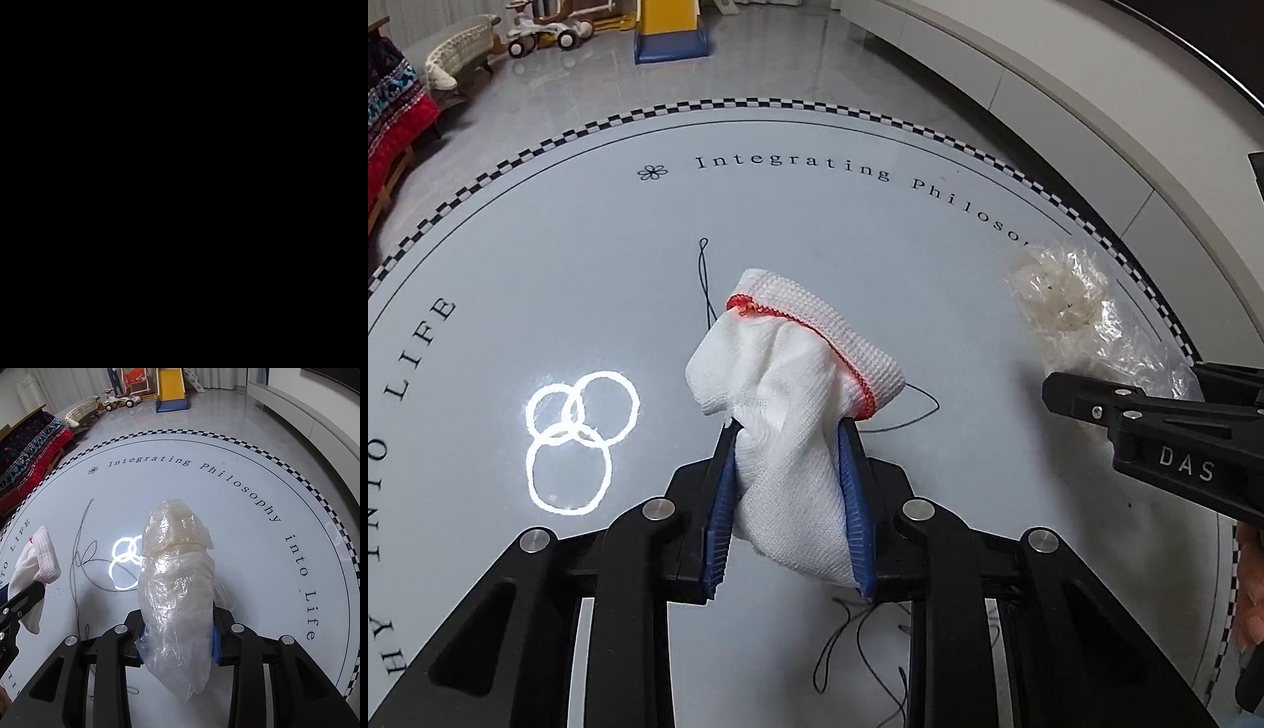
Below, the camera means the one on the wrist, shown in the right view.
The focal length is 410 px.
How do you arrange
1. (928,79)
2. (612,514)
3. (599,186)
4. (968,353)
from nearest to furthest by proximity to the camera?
(612,514) → (968,353) → (599,186) → (928,79)

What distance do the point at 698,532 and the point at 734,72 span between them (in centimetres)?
186.5

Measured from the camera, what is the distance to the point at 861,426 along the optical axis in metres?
0.20

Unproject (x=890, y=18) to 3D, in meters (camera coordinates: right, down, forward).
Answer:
(0.371, -1.553, 1.358)

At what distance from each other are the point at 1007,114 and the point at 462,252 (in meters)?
1.45

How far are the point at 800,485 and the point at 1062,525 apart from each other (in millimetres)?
182

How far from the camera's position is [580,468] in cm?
16.8

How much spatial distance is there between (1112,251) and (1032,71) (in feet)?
3.88

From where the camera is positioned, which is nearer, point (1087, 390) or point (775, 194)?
point (1087, 390)

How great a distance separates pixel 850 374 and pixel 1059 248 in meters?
0.12

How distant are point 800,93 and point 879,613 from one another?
166.4 cm

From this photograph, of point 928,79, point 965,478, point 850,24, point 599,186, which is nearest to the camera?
point 965,478

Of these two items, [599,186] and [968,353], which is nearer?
[968,353]

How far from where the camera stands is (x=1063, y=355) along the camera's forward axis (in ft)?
0.49

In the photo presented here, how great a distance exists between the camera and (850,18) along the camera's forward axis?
1642mm

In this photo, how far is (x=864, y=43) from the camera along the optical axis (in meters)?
1.94

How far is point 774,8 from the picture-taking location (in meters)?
2.31

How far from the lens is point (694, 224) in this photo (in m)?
0.26

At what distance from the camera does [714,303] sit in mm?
228

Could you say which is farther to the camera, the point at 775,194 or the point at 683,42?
the point at 683,42

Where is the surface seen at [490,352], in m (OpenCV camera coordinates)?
(-0.190, -0.004, 0.186)

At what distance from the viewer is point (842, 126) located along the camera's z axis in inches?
14.24

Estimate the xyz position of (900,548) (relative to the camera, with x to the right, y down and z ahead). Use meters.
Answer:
(0.017, 0.036, 0.073)
